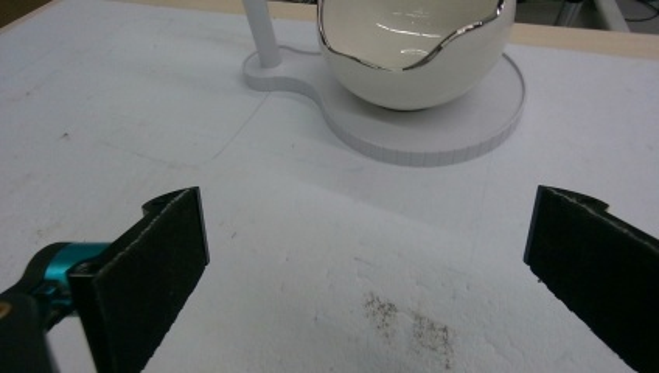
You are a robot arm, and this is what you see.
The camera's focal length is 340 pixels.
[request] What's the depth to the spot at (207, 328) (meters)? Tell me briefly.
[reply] Relative to the camera, the spot at (207, 328) sits at a depth of 0.193 m.
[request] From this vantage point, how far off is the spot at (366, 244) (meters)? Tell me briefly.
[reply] From the viewpoint of this photo, the spot at (366, 244) is 0.216 m away.
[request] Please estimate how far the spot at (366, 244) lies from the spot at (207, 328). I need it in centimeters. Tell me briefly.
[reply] The straight-line distance between the spot at (366, 244) and the spot at (207, 328) is 10.6 cm.
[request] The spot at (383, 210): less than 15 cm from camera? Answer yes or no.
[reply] no
